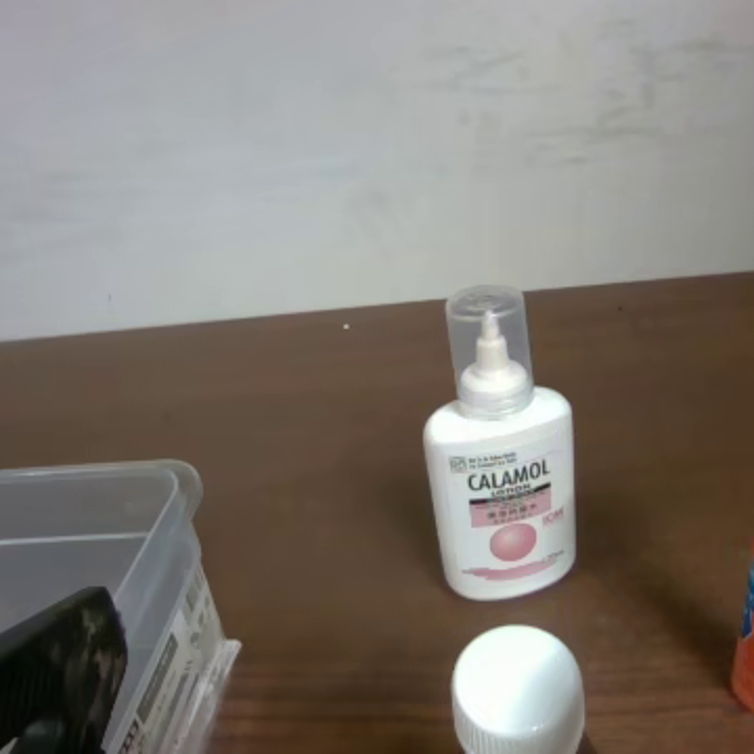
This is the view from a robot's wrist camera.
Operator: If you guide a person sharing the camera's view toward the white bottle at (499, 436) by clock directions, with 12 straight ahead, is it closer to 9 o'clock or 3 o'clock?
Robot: 3 o'clock
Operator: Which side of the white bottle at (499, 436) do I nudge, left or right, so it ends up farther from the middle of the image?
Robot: left
